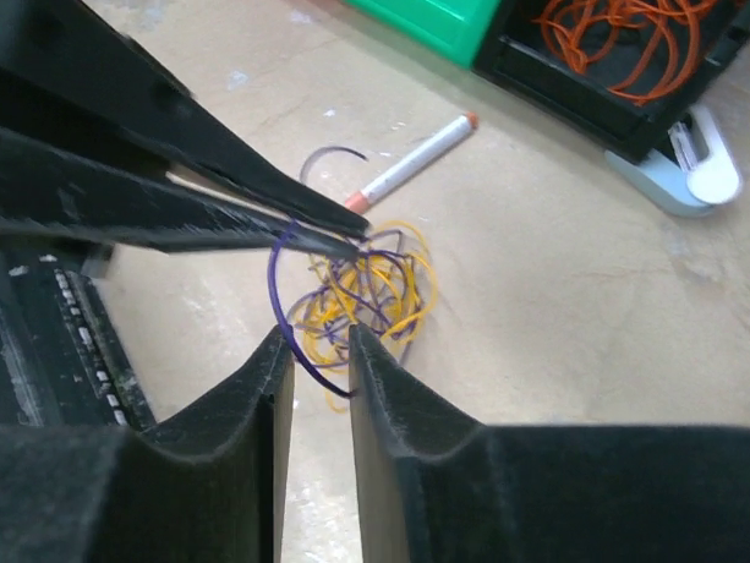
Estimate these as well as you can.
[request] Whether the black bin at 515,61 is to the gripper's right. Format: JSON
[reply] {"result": true}
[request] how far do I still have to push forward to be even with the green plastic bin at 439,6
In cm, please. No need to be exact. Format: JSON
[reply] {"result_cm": 26}
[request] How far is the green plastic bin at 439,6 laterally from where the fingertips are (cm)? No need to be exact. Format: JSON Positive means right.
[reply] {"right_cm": 7}
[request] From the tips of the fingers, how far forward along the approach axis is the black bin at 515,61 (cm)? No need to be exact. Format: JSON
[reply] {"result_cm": 23}
